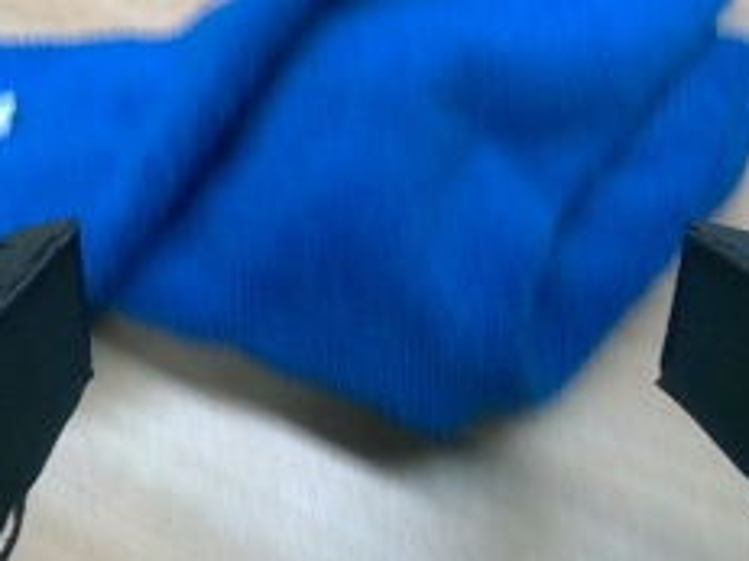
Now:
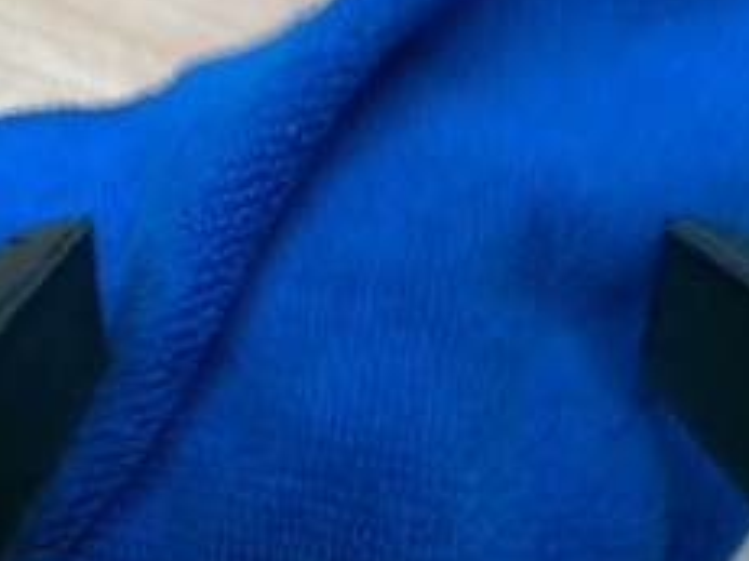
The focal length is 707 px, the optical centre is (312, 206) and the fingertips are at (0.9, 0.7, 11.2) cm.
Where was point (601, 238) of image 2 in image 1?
[505, 101]
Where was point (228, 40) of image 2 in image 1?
out of view
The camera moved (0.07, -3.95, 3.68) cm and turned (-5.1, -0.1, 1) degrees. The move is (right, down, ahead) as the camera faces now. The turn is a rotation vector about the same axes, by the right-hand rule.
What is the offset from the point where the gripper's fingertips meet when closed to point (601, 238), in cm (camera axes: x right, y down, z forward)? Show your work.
Same point in image 1: (505, 101)
Lens distortion: small
Corrected for the turn = (505, 101) rotated by (5.1, 0.1, -1) degrees = (507, 32)
Disparity in y = 32 - 238 = -206 px
Pixels from centre = 32 - 206 = -174 px
Depth = (focal length * move down - pixels from centre * move ahead) / disparity = (707 * (-3.95) - (-174) * 3.68) / (-206) = (-2792.65 - (-640.32)) / (-206) = -2152.33 / (-206) = 10.4 cm
Right of the camera = (x - centre x) * depth / focal length = (601 - 312) * 10.4 / 707 = 4.3 cm
Down from the camera = (y - centre y) * depth / focal length = (238 - 206) * 10.4 / 707 = 0.5 cm
Offset = (right, down, depth) - fingertips = (4.3, 0.5, 10.4) - (0.9, 0.7, 11.2) = (3.4, -0.2, -0.8) cm
Between the fingers? maybe
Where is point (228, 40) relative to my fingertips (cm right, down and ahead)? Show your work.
Same point in image 1: out of view, so can't triangulate
Depth by eye: about 16.6 cm
Right of the camera = (x - centre x) * depth / focal length = (228 - 312) * 16.6 / 707 = -2.0 cm
Down from the camera = (y - centre y) * depth / focal length = (40 - 206) * 16.6 / 707 = -3.9 cm
Offset = (right, down, depth) - fingertips = (-2.0, -3.9, 16.6) - (0.9, 0.7, 11.2) = (-2.9, -4.6, 5.4) cm
Between the fingers? no
